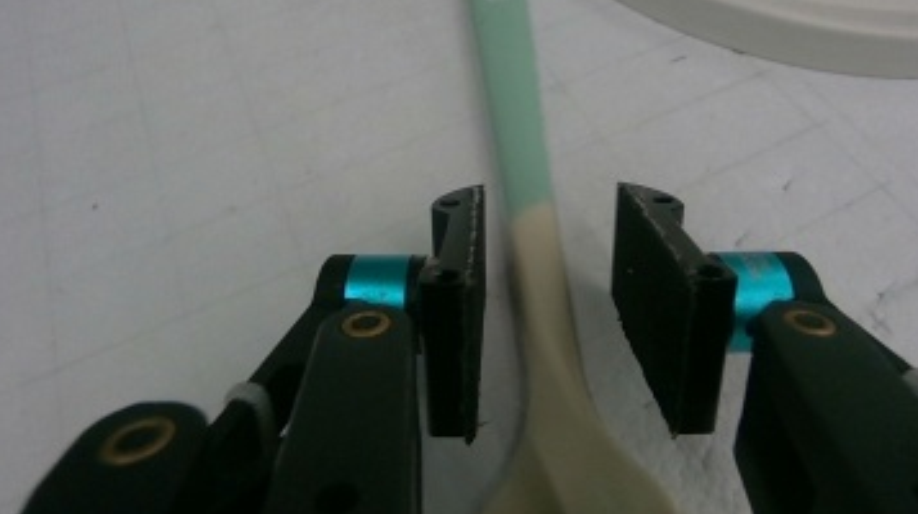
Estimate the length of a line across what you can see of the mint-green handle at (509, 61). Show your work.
True span ≈ 1.3 cm
Edge pixels: (482, 66), (533, 58)
Span in the image = √((533 - 482)² + (66 - 58)²) = 52 px
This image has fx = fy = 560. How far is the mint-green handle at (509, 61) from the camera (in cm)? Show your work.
Distance from the camera = focal length × true span / span in the image = 560 × 1.3 / 52 = 14.0 cm
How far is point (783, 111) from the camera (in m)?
0.13
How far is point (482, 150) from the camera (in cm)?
12.5
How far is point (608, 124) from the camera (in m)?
0.13
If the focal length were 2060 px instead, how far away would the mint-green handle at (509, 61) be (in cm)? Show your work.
Distance from the camera = focal length × true span / span in the image = 2060 × 1.3 / 52 = 51.5 cm
